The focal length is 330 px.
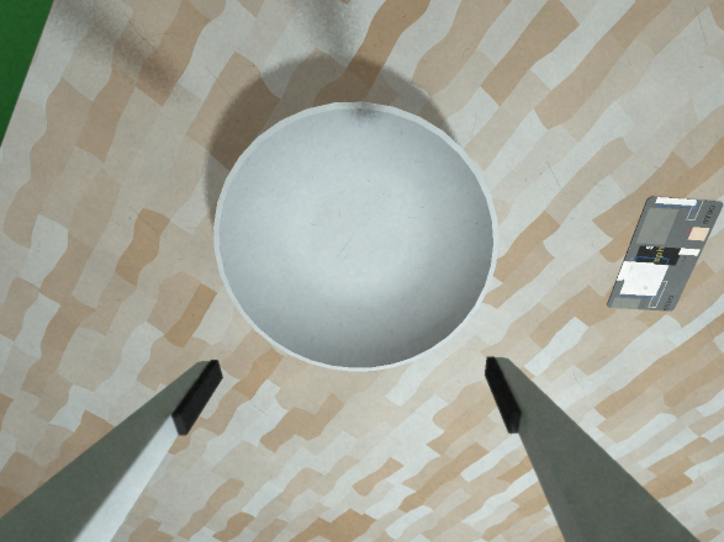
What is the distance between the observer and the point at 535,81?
0.193m

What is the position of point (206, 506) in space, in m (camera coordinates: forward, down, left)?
(0.353, 0.246, 0.161)

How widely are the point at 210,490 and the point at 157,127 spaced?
34.0cm

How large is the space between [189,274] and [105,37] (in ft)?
0.484

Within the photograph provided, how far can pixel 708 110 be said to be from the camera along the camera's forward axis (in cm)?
19.6

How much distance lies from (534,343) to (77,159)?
1.157ft

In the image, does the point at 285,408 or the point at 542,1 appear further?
the point at 285,408

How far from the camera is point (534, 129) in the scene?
0.204m

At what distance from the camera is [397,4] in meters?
0.182

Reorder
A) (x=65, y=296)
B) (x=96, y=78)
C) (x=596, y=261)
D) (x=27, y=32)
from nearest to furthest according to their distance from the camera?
(x=96, y=78) < (x=596, y=261) < (x=65, y=296) < (x=27, y=32)

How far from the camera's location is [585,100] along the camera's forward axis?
19.6 centimetres

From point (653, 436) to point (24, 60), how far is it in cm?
147.6

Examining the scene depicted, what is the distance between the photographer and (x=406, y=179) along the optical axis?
0.685 ft

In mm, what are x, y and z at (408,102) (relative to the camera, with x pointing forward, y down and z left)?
(200, -103, -29)

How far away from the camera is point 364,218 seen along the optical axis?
0.225 meters

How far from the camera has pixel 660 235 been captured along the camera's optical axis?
0.226 m

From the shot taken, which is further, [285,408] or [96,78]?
[285,408]
